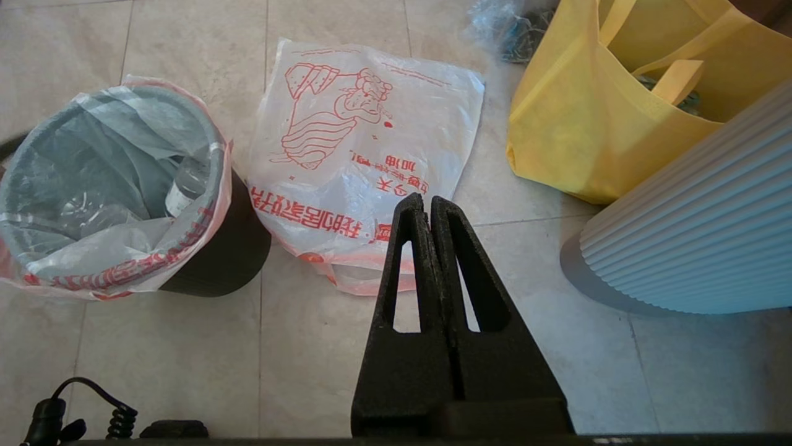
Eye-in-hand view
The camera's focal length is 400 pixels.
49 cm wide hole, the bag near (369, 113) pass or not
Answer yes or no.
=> Yes
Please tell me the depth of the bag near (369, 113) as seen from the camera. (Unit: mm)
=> Roughly 637 mm.
